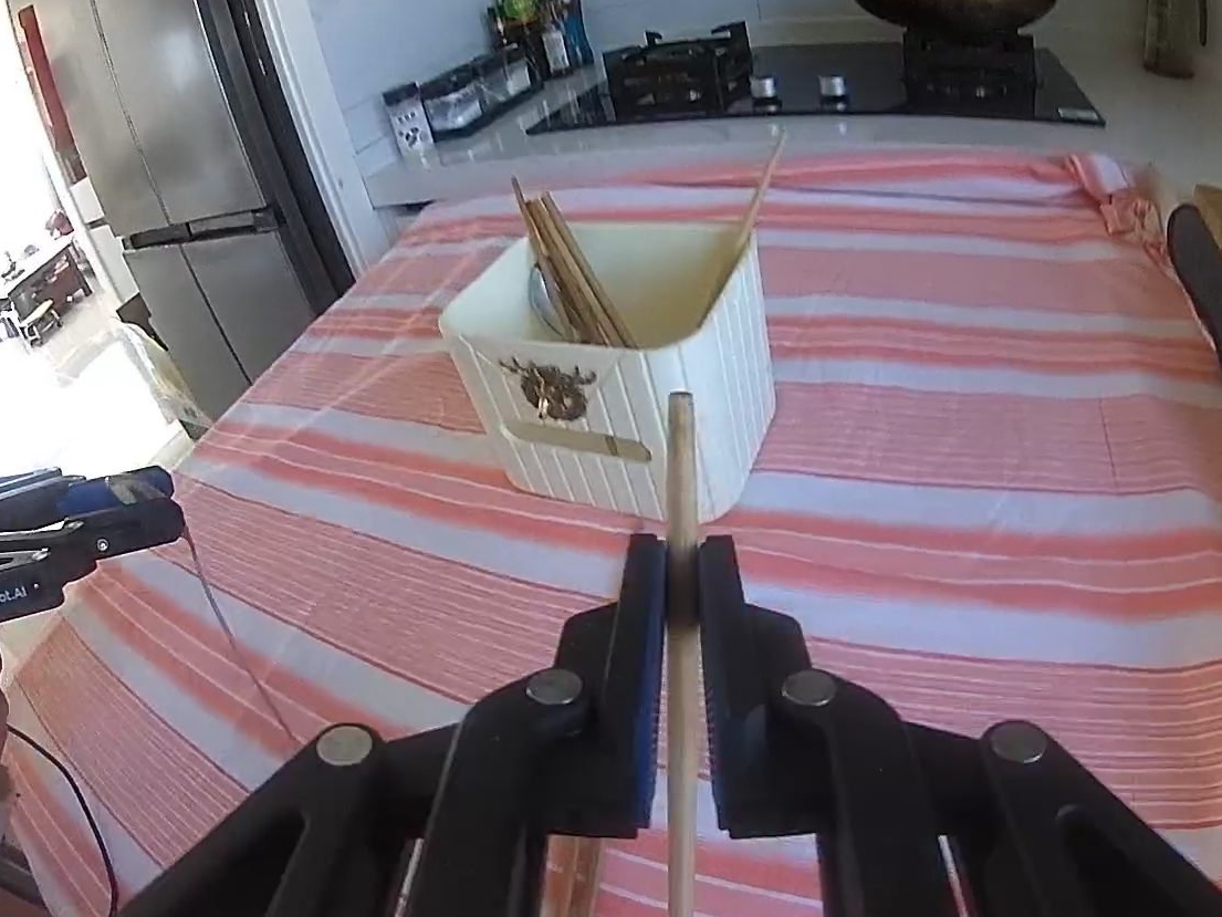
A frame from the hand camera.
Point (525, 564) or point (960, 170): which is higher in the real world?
point (960, 170)
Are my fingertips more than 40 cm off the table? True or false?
false
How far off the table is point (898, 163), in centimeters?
3.8 cm
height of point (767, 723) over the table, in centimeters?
21.7 cm
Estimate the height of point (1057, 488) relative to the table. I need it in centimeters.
0.0 cm
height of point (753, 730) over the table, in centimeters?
21.8 cm
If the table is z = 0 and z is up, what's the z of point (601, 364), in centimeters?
11.3 cm
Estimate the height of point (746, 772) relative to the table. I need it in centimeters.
21.9 cm
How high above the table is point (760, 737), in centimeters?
21.7 cm
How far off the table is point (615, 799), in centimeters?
22.1 cm
